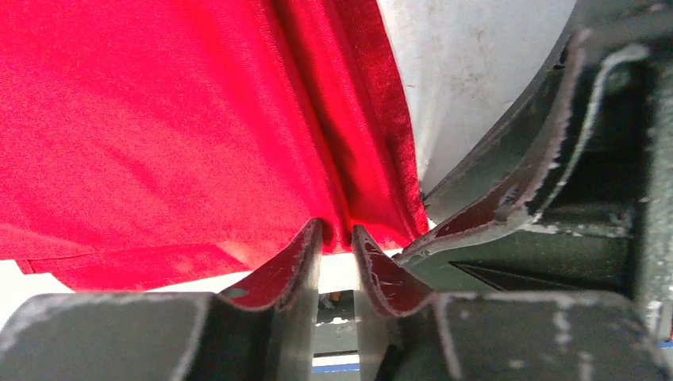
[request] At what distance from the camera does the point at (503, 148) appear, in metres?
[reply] The point at (503, 148) sits about 0.11 metres away.
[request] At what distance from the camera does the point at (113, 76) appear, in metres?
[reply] The point at (113, 76) sits about 0.13 metres away.
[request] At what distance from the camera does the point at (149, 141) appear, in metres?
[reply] The point at (149, 141) sits about 0.15 metres away.
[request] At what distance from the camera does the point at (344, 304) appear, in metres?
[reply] The point at (344, 304) sits about 0.22 metres away.
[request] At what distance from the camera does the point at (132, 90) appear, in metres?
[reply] The point at (132, 90) sits about 0.14 metres away.
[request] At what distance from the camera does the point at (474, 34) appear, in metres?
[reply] The point at (474, 34) sits about 0.11 metres away.
